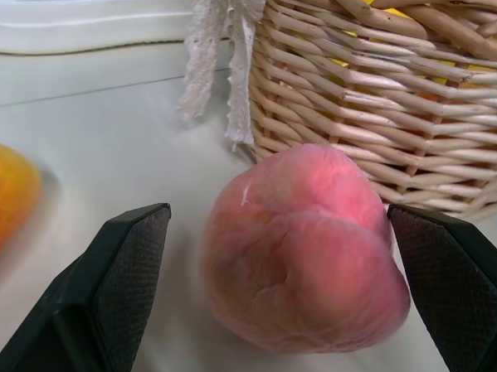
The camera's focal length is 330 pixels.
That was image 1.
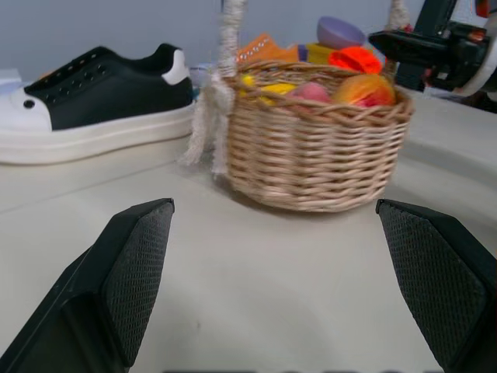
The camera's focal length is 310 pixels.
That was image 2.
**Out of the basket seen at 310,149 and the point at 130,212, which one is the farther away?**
basket seen at 310,149

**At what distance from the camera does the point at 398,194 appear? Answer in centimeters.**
34.6

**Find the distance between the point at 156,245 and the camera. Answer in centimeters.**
8.8

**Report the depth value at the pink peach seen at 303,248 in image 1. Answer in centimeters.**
7.1

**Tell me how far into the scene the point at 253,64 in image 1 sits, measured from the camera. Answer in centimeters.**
15.2

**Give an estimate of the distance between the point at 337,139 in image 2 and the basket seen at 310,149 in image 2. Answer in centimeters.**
2.2

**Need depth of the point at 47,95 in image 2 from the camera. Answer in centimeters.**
35.0

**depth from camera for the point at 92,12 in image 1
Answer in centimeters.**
25.6

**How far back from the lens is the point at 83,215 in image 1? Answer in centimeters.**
15.1

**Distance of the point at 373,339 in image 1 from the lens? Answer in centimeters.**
7.4

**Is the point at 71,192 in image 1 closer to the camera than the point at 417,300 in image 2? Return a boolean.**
False

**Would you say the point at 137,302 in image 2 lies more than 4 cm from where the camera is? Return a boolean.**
True

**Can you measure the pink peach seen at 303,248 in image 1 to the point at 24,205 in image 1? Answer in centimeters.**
11.9

